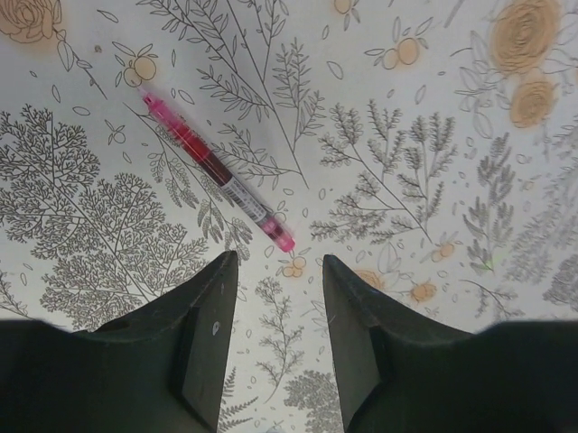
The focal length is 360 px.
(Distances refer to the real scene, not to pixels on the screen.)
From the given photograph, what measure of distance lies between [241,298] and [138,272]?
2.67 inches

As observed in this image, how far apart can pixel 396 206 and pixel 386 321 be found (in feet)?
0.52

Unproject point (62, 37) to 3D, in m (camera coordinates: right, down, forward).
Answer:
(-0.096, -0.080, 0.154)

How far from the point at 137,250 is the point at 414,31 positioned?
192 millimetres

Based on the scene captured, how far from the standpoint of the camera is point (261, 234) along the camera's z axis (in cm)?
21.8

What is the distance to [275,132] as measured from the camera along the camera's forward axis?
0.19 metres

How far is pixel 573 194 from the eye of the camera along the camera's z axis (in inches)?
9.64

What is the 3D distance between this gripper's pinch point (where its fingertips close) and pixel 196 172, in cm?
7.6

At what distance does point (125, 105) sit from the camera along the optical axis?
171mm

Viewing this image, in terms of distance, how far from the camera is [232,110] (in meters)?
0.18

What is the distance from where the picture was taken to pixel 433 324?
80 mm

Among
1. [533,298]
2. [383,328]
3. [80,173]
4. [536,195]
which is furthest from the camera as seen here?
[533,298]

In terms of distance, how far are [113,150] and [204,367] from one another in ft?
0.44

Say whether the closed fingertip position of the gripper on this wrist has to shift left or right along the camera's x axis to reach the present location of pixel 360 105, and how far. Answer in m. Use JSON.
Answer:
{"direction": "right", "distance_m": 0.044}

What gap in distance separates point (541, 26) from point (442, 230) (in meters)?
0.13

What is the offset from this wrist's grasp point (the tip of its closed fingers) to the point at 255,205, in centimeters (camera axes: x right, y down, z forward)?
(-1.4, -2.6, 5.0)

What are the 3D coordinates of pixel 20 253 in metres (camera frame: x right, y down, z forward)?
(-0.148, 0.019, 0.198)

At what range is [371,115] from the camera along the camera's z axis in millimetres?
194

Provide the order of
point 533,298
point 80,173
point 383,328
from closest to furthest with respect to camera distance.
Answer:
point 383,328, point 80,173, point 533,298

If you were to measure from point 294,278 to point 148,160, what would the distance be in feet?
0.39

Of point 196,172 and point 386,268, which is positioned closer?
point 196,172

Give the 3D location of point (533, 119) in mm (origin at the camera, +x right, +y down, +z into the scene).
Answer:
(152, -61, 212)

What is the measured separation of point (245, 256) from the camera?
0.733 ft

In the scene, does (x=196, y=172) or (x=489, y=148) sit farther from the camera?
(x=489, y=148)

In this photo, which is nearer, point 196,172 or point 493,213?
point 196,172

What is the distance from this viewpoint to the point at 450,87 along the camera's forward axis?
0.19m

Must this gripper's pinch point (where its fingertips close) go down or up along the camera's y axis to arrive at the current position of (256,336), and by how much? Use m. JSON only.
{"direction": "down", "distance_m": 0.067}
